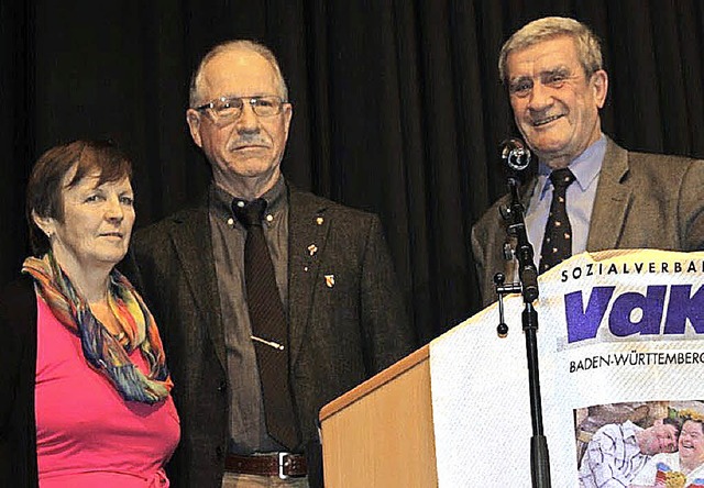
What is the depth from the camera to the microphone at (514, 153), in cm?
247.1
